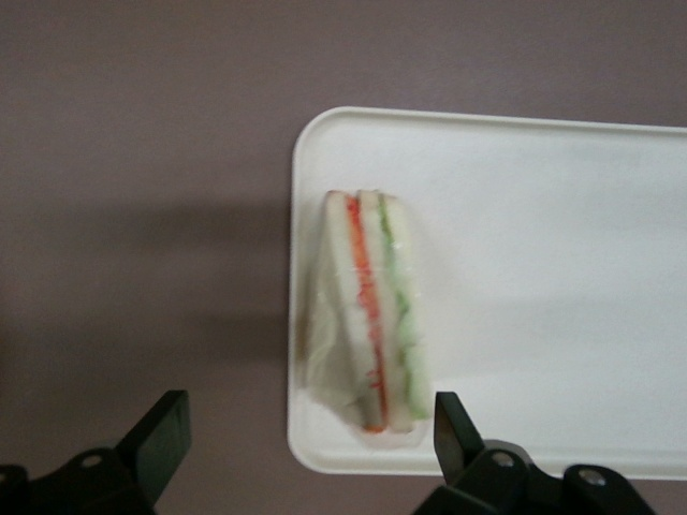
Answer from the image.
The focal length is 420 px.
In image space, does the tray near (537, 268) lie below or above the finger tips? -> above
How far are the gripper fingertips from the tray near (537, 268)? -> 0.207 m
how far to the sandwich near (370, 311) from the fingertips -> 0.076 m
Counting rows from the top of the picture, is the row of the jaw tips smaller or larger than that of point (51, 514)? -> smaller
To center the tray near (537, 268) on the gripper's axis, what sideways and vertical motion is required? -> right: 0.150 m, up: 0.025 m
